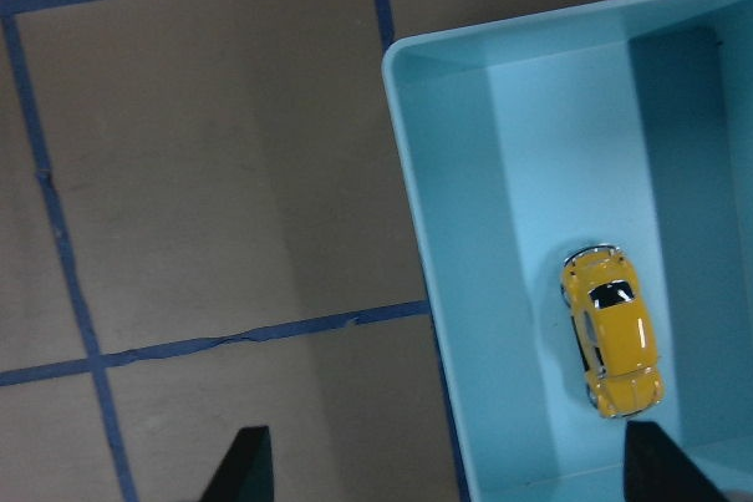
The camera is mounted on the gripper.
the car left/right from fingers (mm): right 115
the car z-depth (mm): 367
